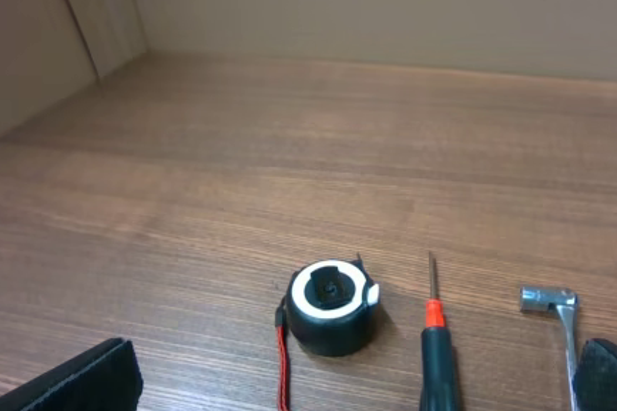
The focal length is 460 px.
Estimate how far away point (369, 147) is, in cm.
45.8
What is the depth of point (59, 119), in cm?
53.6
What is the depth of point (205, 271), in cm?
33.2
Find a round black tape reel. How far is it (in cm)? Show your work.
Location: (334, 293)
Endpoints: (332, 260), (332, 356)
Size in pixels = 356 - 260 = 96 px
Actual size: about 5.6 cm
Depth = focal length * actual size / size in pixels = 460 * 5.6 / 96 = 26.8 cm
